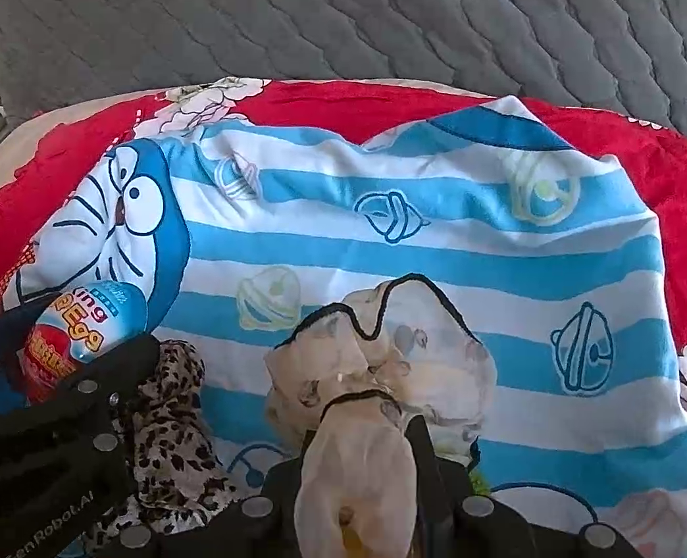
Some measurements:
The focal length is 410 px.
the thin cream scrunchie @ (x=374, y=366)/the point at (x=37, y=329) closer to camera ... the thin cream scrunchie @ (x=374, y=366)
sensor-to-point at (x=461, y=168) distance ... 17.1 cm
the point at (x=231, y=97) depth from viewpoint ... 31.4 cm
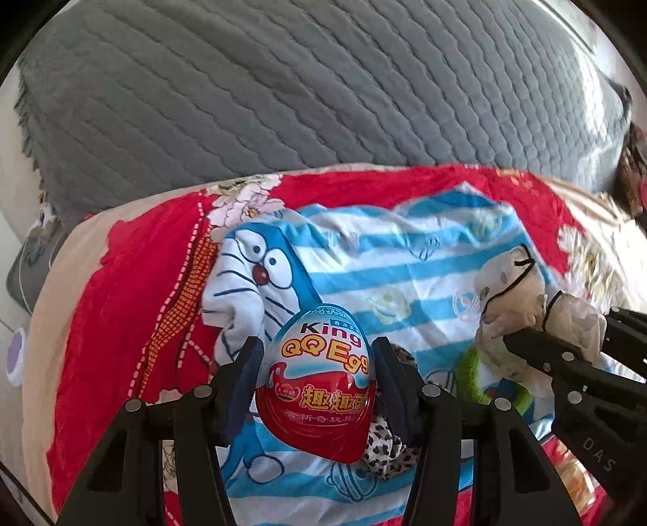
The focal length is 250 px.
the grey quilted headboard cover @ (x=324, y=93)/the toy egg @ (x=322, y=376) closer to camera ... the toy egg
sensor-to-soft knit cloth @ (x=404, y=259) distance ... 23.2 cm
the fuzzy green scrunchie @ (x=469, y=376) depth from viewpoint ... 15.2 cm
